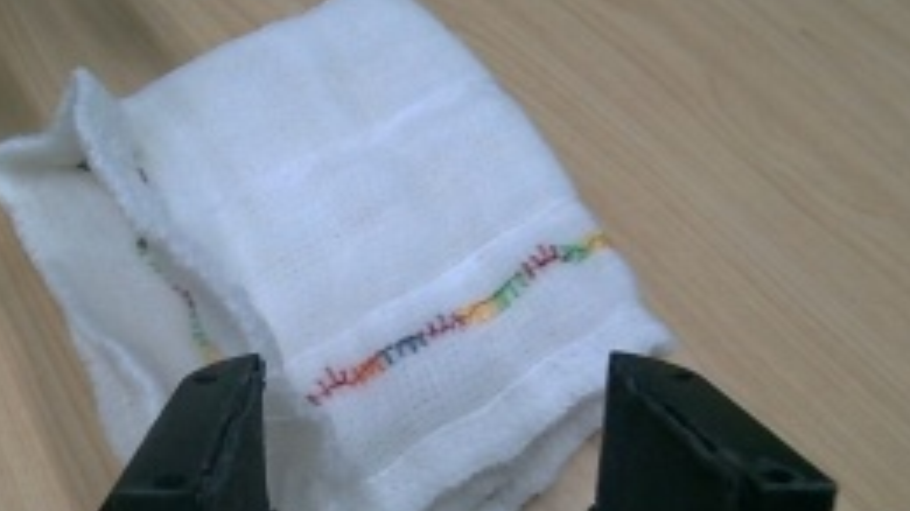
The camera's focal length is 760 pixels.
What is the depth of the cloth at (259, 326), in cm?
17.7
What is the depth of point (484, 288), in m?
0.172
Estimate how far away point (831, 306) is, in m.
0.221
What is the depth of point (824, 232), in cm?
23.8
